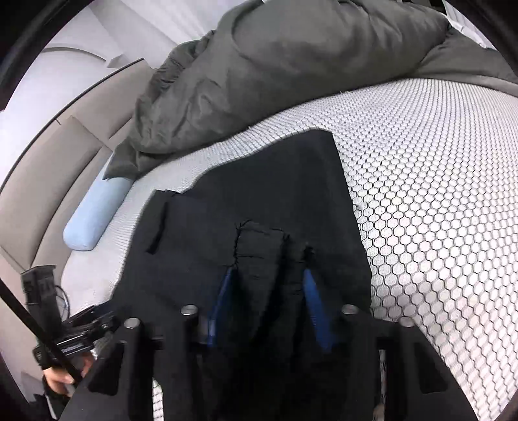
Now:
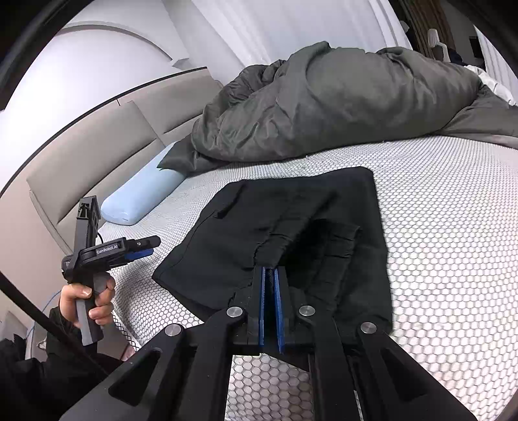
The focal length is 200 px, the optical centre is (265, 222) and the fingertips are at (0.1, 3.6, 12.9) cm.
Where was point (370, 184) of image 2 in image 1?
[329, 153]
